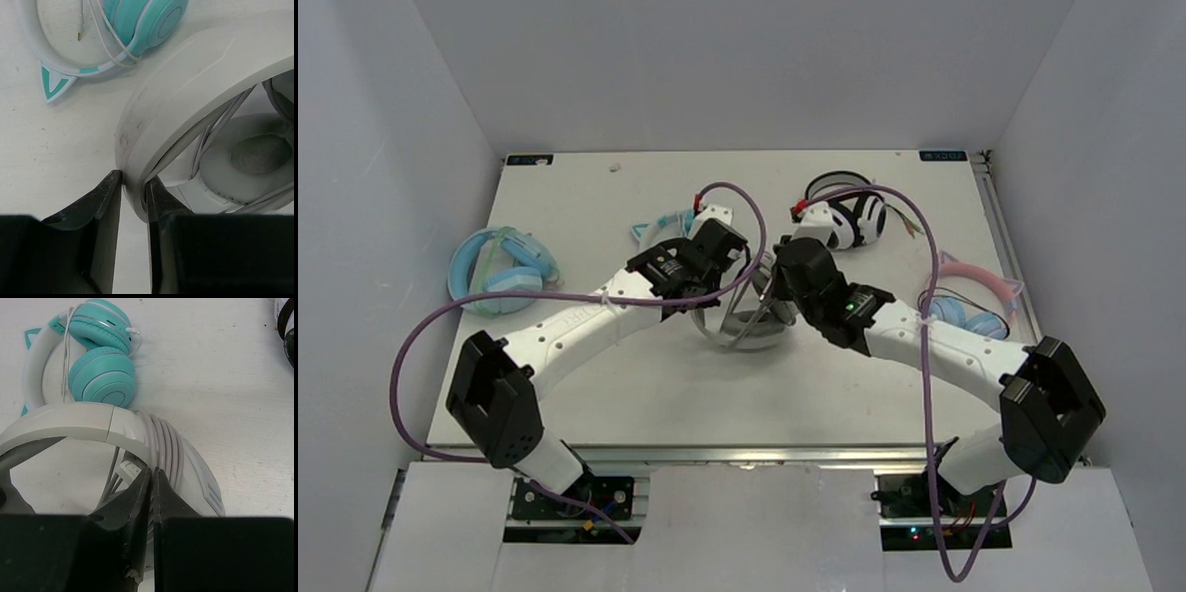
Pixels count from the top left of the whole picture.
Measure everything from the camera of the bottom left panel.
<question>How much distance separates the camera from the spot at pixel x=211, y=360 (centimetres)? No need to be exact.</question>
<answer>~32 cm</answer>
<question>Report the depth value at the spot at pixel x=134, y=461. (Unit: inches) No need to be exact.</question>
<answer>~7 in</answer>
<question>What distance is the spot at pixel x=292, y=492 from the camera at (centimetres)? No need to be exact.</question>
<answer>~26 cm</answer>
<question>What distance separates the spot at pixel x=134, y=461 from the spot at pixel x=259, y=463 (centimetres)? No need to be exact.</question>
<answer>~18 cm</answer>
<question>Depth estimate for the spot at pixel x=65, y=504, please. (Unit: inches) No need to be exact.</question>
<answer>~13 in</answer>
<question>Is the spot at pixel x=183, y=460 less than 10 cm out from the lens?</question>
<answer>No</answer>
